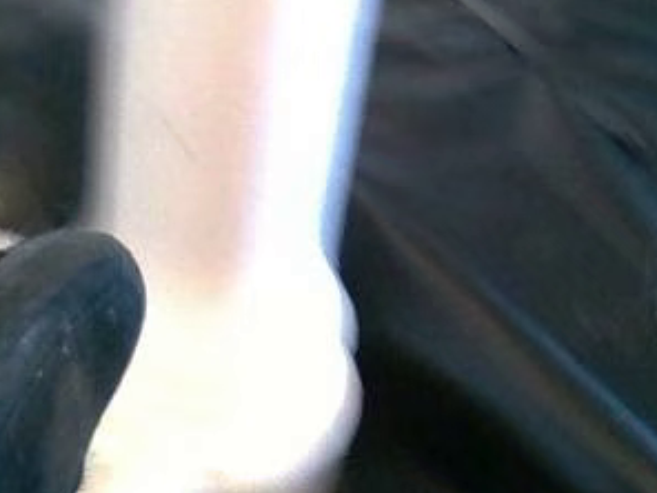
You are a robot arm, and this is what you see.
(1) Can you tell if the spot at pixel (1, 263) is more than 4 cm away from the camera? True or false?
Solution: True
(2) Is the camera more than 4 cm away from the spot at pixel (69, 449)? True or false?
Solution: True
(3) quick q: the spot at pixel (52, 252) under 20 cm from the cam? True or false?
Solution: True
